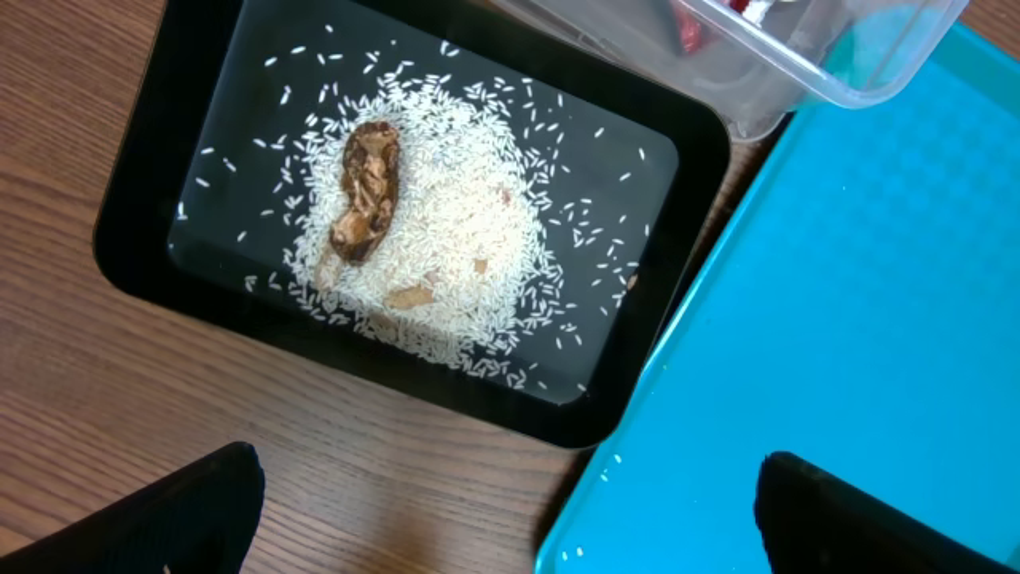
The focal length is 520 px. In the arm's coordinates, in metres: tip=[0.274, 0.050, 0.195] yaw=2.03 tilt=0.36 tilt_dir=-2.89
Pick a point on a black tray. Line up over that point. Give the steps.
Black tray: pixel (185, 276)
Spot straight below the gripper: (482, 310)
Gap right in the picture: about -0.161 m
Gap up in the picture: about 0.018 m
Picture right, in the arm's axes = (cos(yaw), sin(yaw)) = (cos(2.03), sin(2.03)) = (-0.443, 0.896)
Picture up, in the arm's axes = (-sin(yaw), cos(yaw)) = (-0.896, -0.443)
Move = gap right * picture right + gap up * picture up = -0.161 * (-0.443, 0.896) + 0.018 * (-0.896, -0.443) = (0.055, -0.152) m
Target = tip + move = (0.274, 0.050) + (0.055, -0.152) = (0.329, -0.102) m
Distance to move = sqrt(0.055^2 + (-0.152)^2) = 0.162 m
Lined up before moving (within 0.02 m)? 0.162 >= 0.02, so no
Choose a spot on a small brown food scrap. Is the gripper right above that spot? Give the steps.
Small brown food scrap: pixel (370, 169)
Spot straight below the gripper: (482, 310)
Gap right in the picture: about -0.055 m
Gap up in the picture: about 0.073 m
Picture right, in the arm's axes = (cos(yaw), sin(yaw)) = (cos(2.03), sin(2.03)) = (-0.443, 0.896)
Picture up, in the arm's axes = (-sin(yaw), cos(yaw)) = (-0.896, -0.443)
Move = gap right * picture right + gap up * picture up = -0.055 * (-0.443, 0.896) + 0.073 * (-0.896, -0.443) = (-0.041, -0.082) m
Target = tip + move = (0.274, 0.050) + (-0.041, -0.082) = (0.233, -0.032) m
Distance to move = sqrt((-0.041)^2 + (-0.082)^2) = 0.092 m
Lined up (within 0.02 m)? 0.092 >= 0.02, so no
